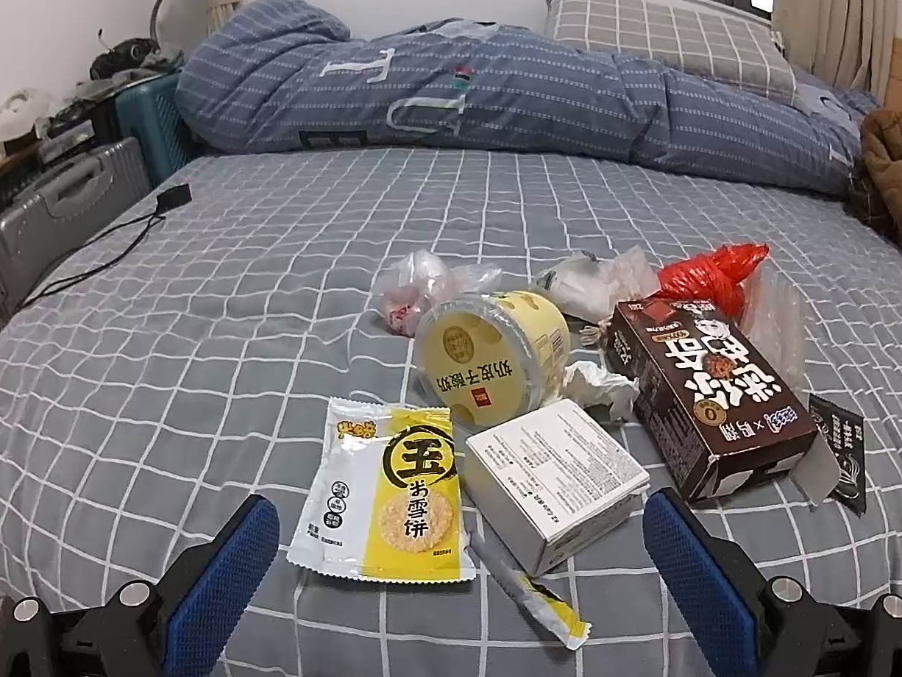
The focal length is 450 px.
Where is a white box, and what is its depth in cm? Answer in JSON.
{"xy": [555, 474], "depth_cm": 21.2}
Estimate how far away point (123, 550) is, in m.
0.210
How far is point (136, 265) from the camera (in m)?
0.481
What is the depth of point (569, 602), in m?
0.202
